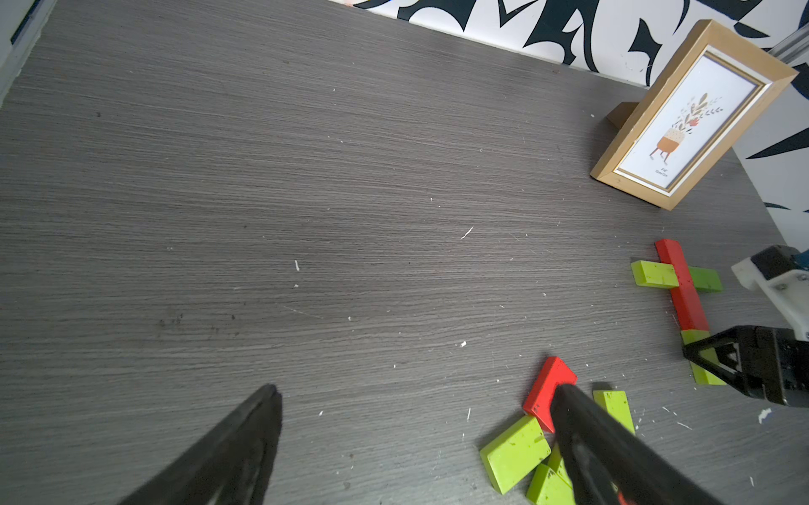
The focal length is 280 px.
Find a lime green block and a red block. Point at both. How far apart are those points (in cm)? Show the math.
Lime green block: pixel (512, 455), depth ≈ 24.4 cm
Red block: pixel (554, 374), depth ≈ 28.2 cm
Difference across the image ≈ 7.4 cm
Depth difference = 28.2 - 24.4 = 3.8 cm
Distance = √(difference across the image² + depth difference²) = √(7.4² + 3.8²) = 8.3 cm
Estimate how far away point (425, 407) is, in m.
0.251
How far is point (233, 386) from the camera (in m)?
0.219
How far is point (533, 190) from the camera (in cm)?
38.8
